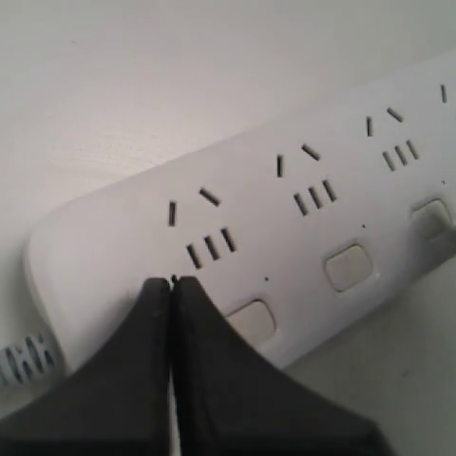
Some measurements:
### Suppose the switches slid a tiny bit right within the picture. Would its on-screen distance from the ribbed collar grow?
Yes

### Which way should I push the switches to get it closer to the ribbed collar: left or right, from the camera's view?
Left

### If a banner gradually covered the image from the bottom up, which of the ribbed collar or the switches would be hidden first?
The ribbed collar

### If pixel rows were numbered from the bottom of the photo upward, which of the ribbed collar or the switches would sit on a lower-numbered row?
The ribbed collar

